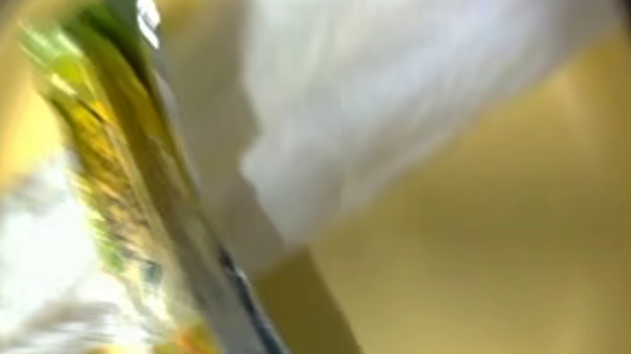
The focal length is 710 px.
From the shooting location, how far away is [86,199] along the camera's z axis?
0.523 feet

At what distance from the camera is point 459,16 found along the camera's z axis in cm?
18.1

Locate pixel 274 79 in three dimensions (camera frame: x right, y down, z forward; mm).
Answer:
(-11, -25, 187)

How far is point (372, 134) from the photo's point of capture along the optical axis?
18.4cm

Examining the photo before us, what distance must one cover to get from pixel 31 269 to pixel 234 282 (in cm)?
5.1

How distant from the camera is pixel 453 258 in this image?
0.653 feet

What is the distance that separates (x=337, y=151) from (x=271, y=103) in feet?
0.068

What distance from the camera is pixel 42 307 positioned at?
6.42 inches

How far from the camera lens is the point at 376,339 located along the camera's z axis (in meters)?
0.193

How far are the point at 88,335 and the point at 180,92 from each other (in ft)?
0.221

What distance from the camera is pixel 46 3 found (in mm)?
183

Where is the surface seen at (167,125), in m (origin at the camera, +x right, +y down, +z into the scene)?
(-0.033, -0.011, 0.154)

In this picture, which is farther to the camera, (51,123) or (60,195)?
(51,123)

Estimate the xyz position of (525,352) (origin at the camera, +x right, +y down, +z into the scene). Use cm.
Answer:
(5.4, 4.7, 19.5)

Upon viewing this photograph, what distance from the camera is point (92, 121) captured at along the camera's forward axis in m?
0.152

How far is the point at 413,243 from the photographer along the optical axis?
19.9 centimetres

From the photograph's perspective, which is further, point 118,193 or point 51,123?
point 51,123

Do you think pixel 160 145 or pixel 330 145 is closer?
pixel 160 145

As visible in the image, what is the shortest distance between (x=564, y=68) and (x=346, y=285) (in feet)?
0.262

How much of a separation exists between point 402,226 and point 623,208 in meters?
0.055

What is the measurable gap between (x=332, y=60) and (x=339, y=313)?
67mm
